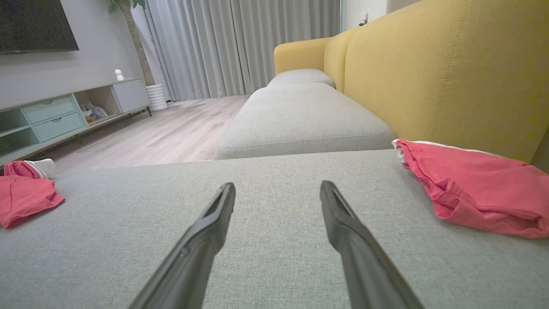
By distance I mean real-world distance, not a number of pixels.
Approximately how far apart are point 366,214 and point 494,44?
48.3cm

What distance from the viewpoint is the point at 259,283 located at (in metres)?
0.186

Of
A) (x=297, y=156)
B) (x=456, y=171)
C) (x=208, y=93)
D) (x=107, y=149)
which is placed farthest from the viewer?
(x=208, y=93)

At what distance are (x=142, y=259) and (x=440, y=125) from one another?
0.648 m

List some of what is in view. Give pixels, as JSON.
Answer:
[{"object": "crumpled garment", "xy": [21, 193]}]

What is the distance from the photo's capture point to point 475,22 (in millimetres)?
399

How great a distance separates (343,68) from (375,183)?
1456mm

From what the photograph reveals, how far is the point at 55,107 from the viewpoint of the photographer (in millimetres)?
1701

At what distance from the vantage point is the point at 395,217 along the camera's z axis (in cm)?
23.7

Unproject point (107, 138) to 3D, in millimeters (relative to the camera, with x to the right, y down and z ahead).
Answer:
(-1718, -338, 2133)

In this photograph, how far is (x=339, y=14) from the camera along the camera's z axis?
2.988 metres

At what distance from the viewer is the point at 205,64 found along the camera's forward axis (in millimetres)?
3465

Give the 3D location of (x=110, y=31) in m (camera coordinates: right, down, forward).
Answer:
(-2.082, -1.783, 2.574)

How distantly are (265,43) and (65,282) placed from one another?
145.68 inches

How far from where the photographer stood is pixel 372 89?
88.4 centimetres

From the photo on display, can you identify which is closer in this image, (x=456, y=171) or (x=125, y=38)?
(x=456, y=171)

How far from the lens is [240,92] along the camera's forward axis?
3628 mm

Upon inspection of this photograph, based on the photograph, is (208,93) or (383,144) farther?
(208,93)
